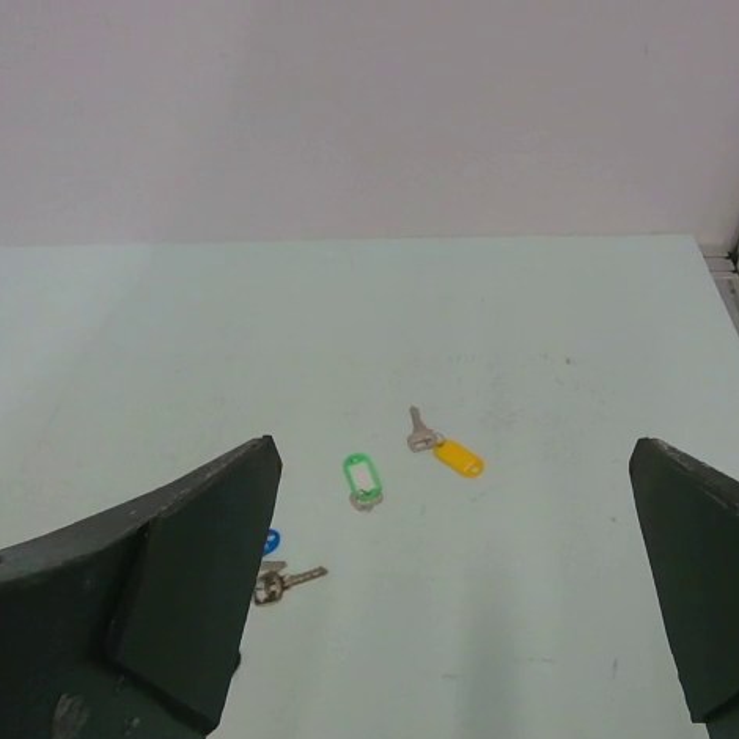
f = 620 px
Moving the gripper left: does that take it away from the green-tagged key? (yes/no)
no
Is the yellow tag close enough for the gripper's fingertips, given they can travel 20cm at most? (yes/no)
no
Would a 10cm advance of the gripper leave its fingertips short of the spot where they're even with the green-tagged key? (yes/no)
yes
